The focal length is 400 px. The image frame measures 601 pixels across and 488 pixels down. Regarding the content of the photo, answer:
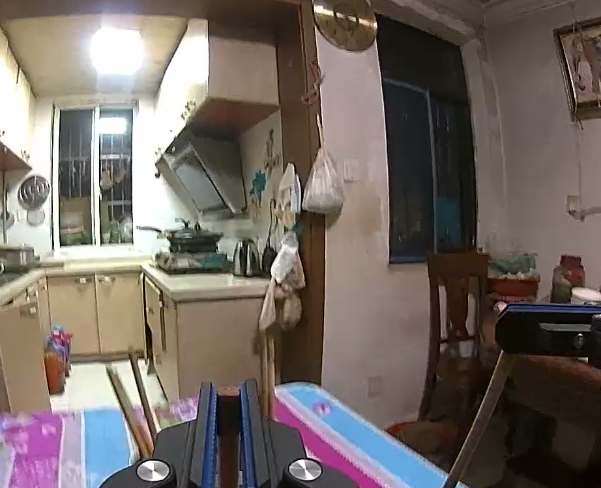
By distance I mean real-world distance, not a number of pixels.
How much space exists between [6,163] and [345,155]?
99.76 inches

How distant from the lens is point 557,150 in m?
1.903

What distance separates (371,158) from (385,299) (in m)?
0.646

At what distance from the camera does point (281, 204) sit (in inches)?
69.09

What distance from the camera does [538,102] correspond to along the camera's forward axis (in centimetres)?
197.2

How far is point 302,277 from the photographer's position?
167.9 centimetres

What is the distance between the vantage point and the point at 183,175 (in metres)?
2.811

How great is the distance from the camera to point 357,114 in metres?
1.745

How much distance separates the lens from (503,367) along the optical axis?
155 millimetres

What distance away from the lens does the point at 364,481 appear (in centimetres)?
47.8

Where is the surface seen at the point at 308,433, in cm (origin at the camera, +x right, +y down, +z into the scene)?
(2.2, 31.2, 61.5)

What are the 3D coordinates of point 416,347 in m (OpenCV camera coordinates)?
(0.618, 0.517, 1.980)

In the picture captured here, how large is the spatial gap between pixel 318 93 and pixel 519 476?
1885 mm

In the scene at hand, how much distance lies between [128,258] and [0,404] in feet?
6.220

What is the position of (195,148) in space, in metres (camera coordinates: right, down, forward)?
(-0.605, -0.577, 2.295)

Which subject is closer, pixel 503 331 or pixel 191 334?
pixel 503 331

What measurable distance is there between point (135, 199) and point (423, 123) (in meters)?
2.579

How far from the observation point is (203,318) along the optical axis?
5.608ft

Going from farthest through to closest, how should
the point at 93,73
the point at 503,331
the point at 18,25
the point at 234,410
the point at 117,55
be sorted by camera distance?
the point at 93,73 → the point at 117,55 → the point at 18,25 → the point at 503,331 → the point at 234,410

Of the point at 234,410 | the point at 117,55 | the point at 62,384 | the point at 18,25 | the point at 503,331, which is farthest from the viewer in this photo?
the point at 117,55

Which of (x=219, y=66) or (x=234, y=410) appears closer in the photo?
(x=234, y=410)

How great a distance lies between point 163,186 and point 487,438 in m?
3.131

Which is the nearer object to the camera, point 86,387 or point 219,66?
point 219,66
